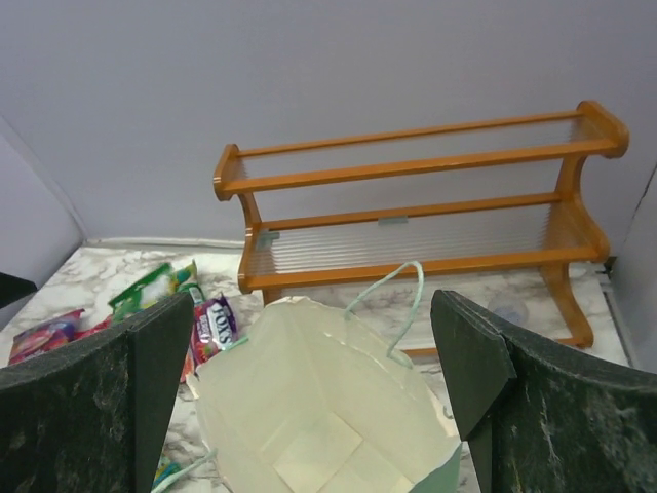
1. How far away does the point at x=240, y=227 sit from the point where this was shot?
Estimated at 86.6 centimetres.
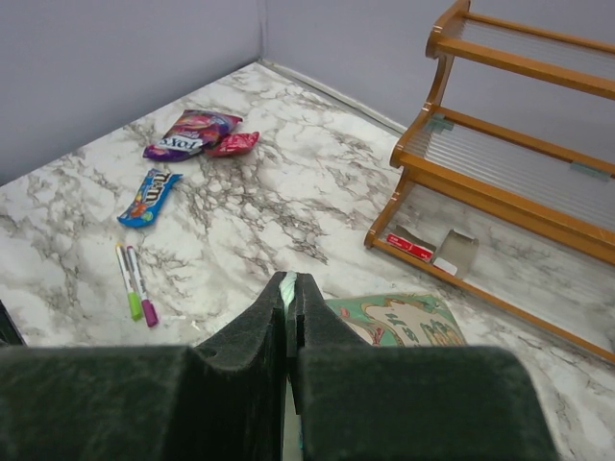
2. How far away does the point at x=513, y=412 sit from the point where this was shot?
Estimated at 3.1 centimetres.
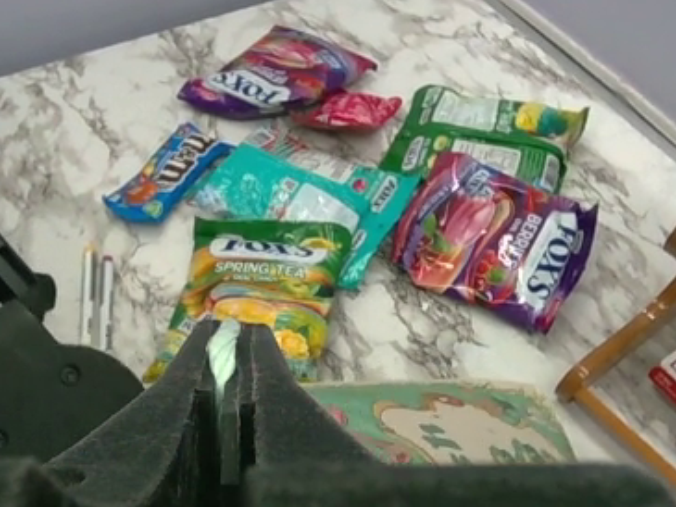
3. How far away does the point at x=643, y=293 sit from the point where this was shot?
Estimated at 61.5 centimetres.
